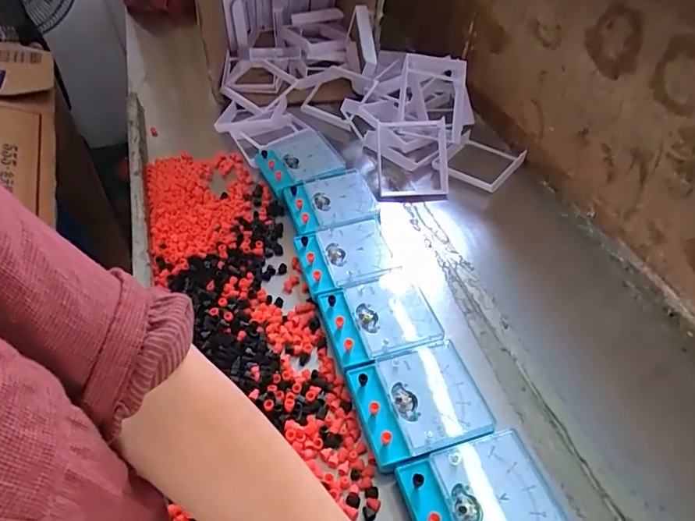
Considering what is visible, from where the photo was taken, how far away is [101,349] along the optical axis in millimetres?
233

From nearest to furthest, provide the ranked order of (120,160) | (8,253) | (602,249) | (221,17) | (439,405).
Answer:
1. (8,253)
2. (439,405)
3. (602,249)
4. (221,17)
5. (120,160)

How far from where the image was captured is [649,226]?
1.875 ft

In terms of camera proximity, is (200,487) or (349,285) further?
(349,285)

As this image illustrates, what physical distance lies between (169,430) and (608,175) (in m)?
0.583

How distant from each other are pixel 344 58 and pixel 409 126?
0.334 meters

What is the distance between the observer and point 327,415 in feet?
1.555

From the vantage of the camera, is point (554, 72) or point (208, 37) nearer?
point (554, 72)

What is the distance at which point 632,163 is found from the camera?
0.572 meters

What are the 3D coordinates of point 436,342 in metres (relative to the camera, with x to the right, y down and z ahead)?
(0.092, 0.086, 0.497)

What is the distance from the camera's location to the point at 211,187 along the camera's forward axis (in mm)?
744

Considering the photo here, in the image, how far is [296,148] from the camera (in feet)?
2.478

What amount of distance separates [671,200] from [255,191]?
0.529m

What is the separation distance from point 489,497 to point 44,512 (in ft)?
1.107

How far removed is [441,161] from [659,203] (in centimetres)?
30.0

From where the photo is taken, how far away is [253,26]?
1126mm

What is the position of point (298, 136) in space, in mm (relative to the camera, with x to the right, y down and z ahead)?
(-86, -214, 804)

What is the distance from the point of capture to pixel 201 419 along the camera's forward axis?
10.63 inches

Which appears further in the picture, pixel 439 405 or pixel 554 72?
pixel 554 72

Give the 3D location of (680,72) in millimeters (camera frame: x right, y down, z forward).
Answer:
(330, -186, 488)

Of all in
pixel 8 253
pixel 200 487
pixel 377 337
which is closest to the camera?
pixel 8 253

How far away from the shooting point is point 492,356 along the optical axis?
0.535 metres

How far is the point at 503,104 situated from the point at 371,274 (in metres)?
0.442
